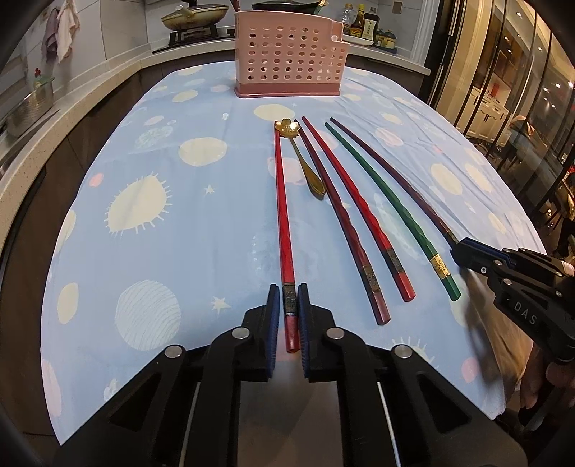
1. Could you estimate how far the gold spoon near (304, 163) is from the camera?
19.8 cm
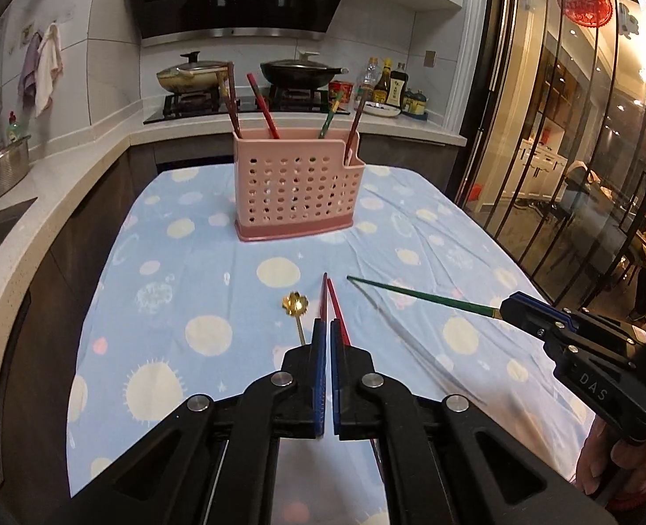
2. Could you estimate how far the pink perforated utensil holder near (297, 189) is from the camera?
35.0 cm
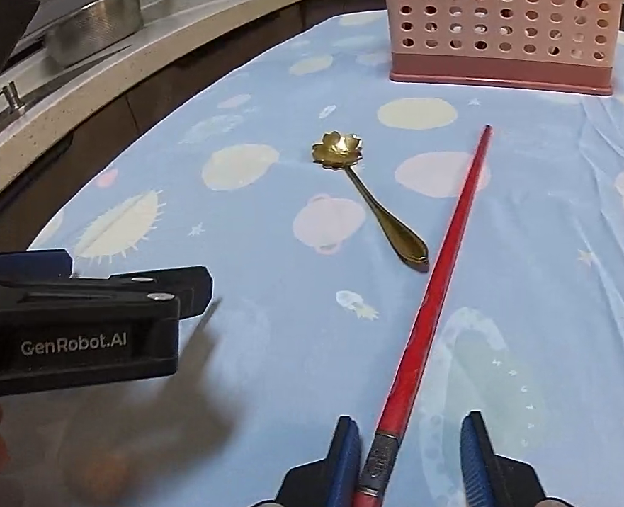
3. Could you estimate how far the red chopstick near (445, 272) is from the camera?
16.3 cm
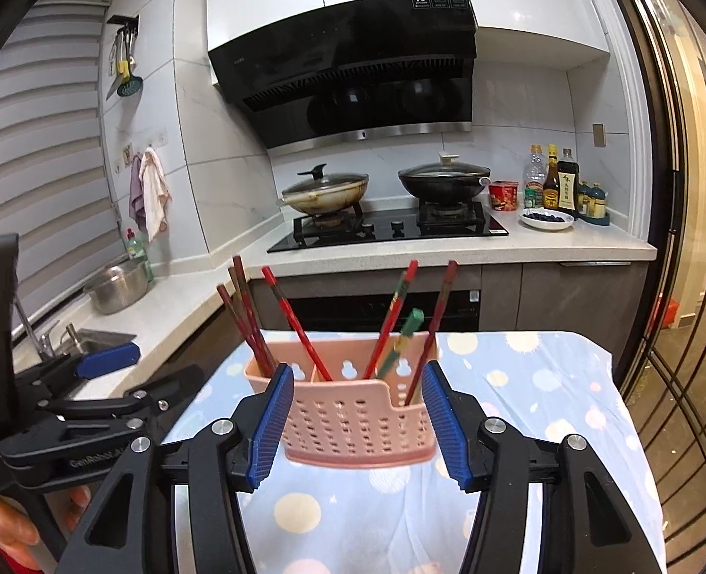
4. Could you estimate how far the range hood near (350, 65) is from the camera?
75.1 cm
